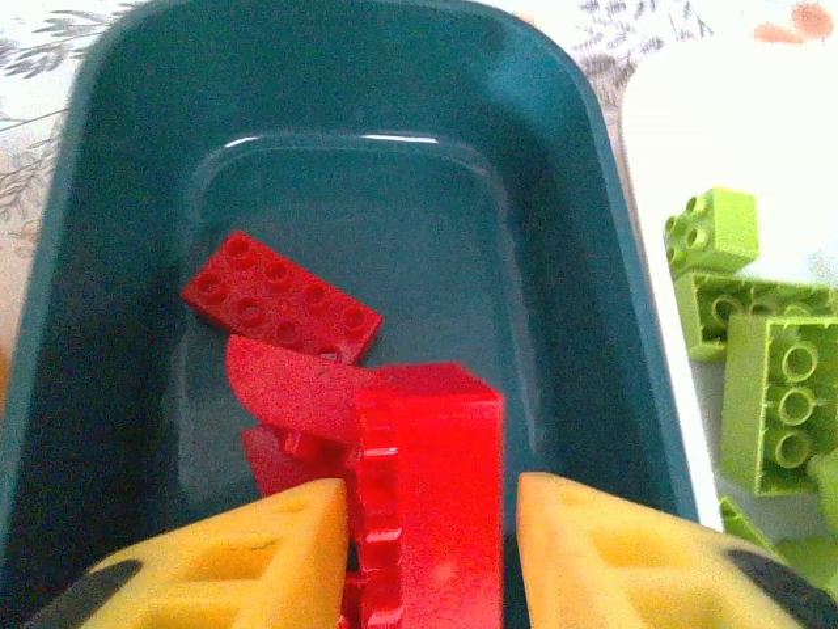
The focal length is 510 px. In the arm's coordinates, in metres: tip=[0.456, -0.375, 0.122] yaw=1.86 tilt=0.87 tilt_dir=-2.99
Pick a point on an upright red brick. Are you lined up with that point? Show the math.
Upright red brick: pixel (432, 446)
Spot straight below the gripper: (433, 502)
Gap right in the image ≈ -0.002 m
Gap up in the image ≈ 0.008 m
Image right, in the arm's axes = (cos(yaw), sin(yaw)) = (cos(1.86), sin(1.86)) = (-0.285, 0.958)
Image up, in the arm's axes = (-sin(yaw), cos(yaw)) = (-0.958, -0.285)
Move = gap right × image right + gap up × image up = -0.002 × (-0.285, 0.958) + 0.008 × (-0.958, -0.285) = (-0.007, -0.004) m
New position = tip + move = (0.456, -0.375) + (-0.007, -0.004) = (0.449, -0.379) m
Length of the move = √((-0.007)² + (-0.004)²) = 0.008 m
Lined up (within 0.02 m)? 0.008 < 0.02, so yes
